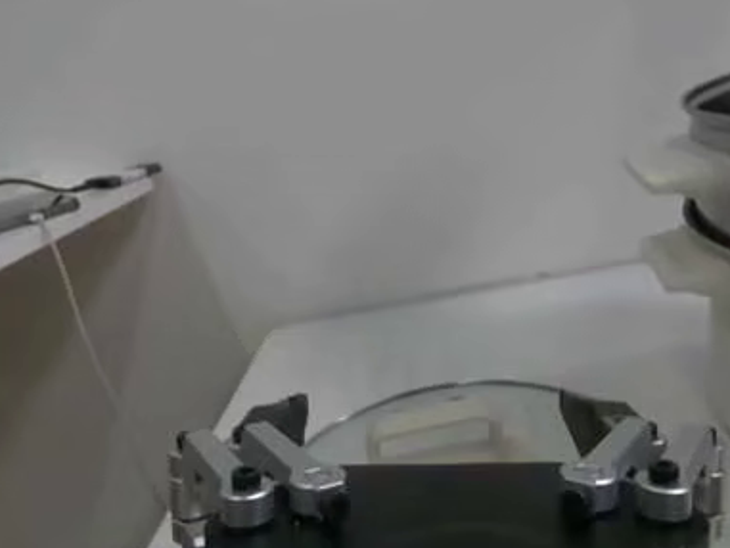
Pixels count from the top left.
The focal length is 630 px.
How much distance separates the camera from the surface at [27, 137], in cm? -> 75.9
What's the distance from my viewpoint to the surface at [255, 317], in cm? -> 80.0
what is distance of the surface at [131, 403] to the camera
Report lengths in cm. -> 86.7
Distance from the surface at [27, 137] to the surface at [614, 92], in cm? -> 67.3
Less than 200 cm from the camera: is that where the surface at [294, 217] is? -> Yes
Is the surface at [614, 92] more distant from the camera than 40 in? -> No
